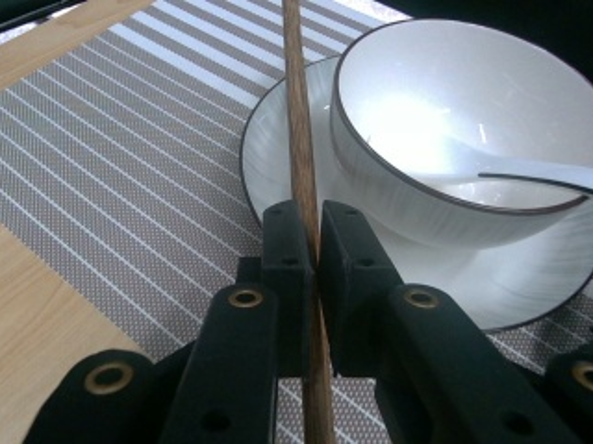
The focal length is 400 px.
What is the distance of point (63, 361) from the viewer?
168 mm

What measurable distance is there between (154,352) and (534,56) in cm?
22.1

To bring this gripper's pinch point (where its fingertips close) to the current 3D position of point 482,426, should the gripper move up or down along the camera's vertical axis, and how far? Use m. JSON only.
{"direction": "down", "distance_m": 0.016}

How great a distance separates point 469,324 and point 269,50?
275 mm

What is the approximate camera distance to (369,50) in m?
0.192

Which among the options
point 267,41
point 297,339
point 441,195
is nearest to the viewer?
point 297,339

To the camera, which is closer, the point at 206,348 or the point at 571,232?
the point at 206,348

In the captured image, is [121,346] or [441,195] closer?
[441,195]

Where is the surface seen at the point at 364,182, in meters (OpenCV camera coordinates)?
(0.026, -0.016, 0.161)

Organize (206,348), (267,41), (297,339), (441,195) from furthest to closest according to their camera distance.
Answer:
(267,41) → (441,195) → (297,339) → (206,348)

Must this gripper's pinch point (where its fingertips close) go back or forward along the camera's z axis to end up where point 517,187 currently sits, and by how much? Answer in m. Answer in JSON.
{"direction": "forward", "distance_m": 0.048}

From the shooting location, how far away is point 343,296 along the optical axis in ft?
0.262

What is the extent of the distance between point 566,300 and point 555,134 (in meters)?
0.073

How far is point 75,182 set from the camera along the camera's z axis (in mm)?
219

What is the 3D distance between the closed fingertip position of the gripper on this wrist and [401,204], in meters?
0.055

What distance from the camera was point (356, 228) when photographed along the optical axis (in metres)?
0.094

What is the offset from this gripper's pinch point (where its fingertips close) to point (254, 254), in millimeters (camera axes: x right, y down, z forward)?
(-24, 9, 90)

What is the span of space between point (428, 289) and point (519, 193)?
105 millimetres

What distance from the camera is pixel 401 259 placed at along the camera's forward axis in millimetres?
200

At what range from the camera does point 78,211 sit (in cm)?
20.9

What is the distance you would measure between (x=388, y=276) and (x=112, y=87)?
254 millimetres

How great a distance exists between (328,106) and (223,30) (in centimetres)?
12.3

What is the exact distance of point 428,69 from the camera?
0.205 meters

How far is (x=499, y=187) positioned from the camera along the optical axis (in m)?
0.169

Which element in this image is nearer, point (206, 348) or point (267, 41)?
point (206, 348)

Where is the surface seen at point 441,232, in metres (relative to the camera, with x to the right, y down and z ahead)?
(0.054, 0.004, 0.155)

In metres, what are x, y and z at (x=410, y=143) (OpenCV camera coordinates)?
(0.058, -0.040, 0.209)
